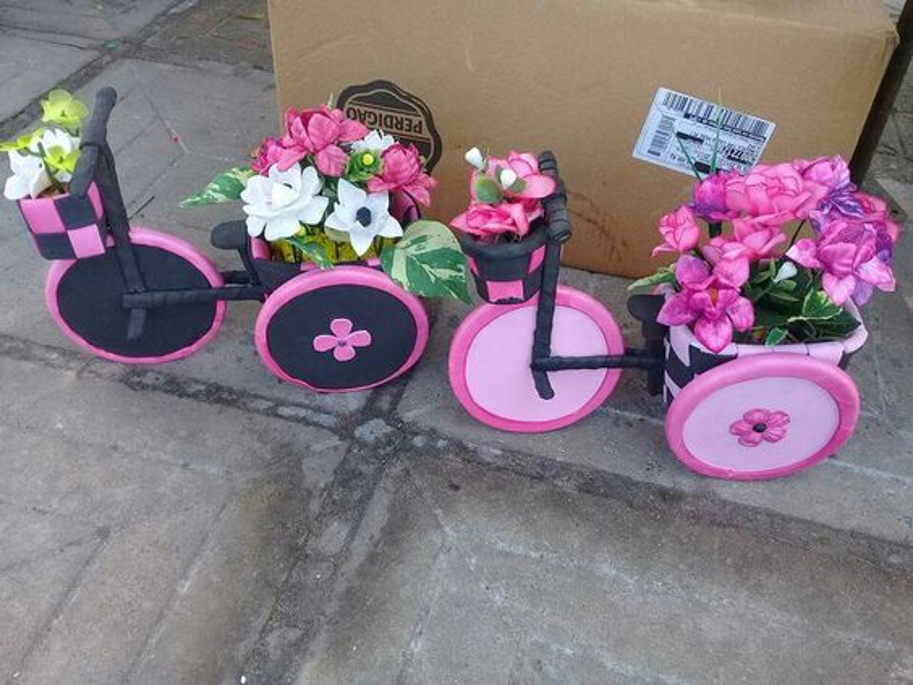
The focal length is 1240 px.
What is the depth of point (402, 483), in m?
1.08
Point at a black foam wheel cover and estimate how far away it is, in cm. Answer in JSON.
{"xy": [109, 314], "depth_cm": 111.6}
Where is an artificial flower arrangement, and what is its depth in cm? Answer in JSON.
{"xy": [343, 203], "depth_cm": 101.1}
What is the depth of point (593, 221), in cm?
124.5
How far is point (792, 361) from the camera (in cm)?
98.5
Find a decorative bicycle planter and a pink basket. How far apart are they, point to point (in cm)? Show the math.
Decorative bicycle planter: at (191, 295), depth ≈ 110.2 cm
Pink basket: at (67, 225), depth ≈ 100.1 cm
Difference in the image plane ≈ 9.5 cm
Depth difference = 110.2 − 100.1 = 10.1 cm
Straight-line distance = √(difference in the image plane² + depth difference²) = √(9.5² + 10.1²) = 13.9 cm
